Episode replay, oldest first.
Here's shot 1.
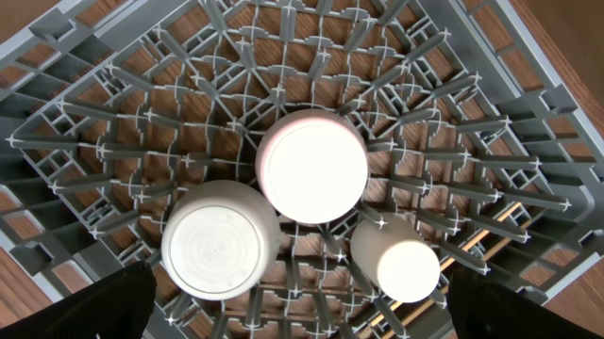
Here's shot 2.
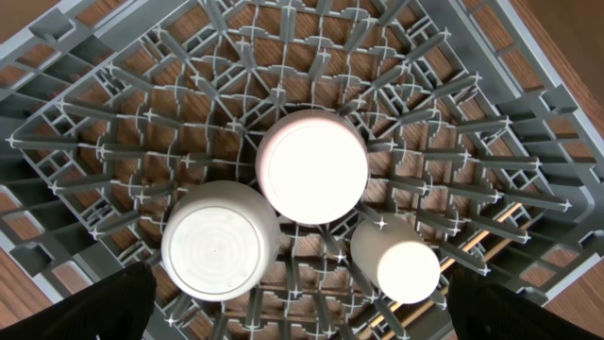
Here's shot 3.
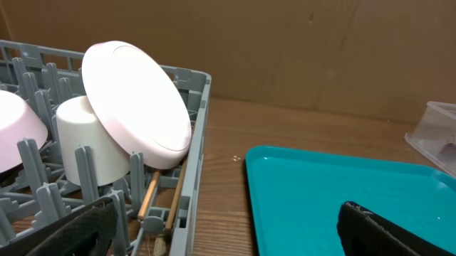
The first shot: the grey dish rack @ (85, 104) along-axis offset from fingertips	243 millimetres.
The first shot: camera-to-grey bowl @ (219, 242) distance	278 millimetres.
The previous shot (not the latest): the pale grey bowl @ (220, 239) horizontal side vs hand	Left.
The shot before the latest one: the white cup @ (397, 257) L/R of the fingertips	Right.
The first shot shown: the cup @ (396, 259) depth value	272 millimetres.
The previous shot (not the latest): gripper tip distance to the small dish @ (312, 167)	185 millimetres.
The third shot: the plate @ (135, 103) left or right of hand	Left.
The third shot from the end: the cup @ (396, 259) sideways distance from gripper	Right by 84 millimetres.
